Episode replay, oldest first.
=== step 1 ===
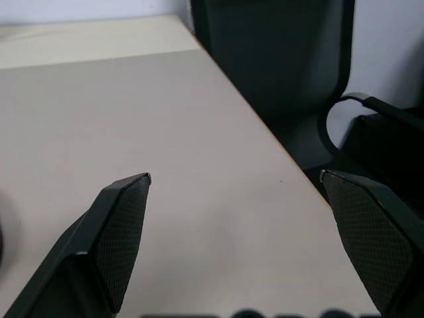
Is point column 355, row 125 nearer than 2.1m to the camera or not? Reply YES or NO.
YES
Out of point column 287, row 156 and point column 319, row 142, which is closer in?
Point column 287, row 156
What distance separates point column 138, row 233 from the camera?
0.090m
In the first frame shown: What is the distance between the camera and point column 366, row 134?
0.867m
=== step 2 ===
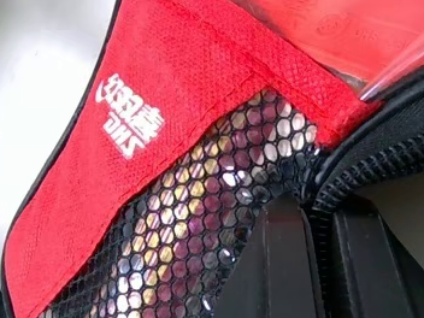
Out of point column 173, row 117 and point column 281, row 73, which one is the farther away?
Point column 173, row 117
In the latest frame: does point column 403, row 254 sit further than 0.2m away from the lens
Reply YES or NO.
NO
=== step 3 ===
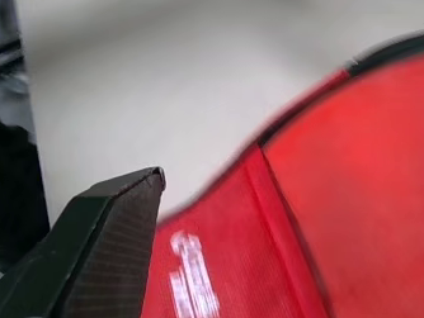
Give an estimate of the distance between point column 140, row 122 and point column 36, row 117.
0.077m
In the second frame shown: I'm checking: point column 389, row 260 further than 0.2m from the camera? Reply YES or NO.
NO
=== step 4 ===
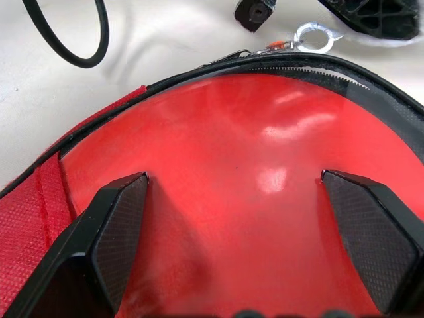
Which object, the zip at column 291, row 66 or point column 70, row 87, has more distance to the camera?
Point column 70, row 87
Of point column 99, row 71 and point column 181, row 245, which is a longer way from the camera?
Point column 99, row 71
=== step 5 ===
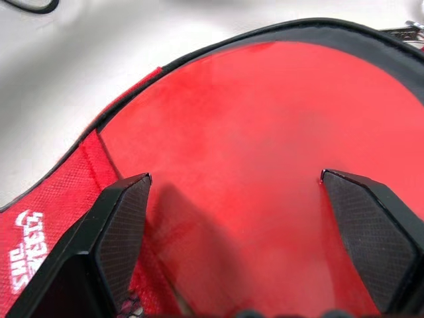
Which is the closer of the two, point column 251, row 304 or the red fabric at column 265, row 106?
Point column 251, row 304
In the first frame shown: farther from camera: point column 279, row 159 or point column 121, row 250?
Point column 279, row 159
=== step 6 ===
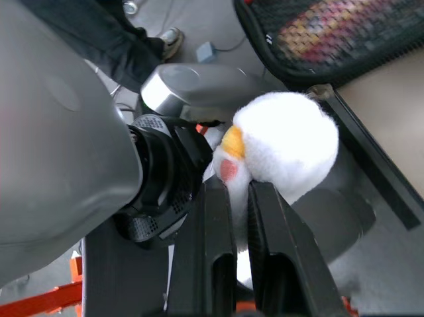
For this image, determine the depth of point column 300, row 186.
0.088m
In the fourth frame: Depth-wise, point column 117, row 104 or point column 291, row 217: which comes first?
Point column 291, row 217
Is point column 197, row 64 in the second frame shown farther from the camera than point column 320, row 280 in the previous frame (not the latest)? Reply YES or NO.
YES
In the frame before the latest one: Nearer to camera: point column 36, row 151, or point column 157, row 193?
Point column 157, row 193
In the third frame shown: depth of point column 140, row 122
0.285m
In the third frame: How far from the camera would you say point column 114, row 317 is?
0.078m
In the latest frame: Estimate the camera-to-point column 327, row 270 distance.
0.062m
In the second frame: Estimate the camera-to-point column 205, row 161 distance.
0.109m
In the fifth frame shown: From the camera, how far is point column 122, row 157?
0.129m
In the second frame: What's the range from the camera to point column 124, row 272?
0.122m
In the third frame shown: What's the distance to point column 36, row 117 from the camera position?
0.321m
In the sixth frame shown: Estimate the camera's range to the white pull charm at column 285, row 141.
0.085m
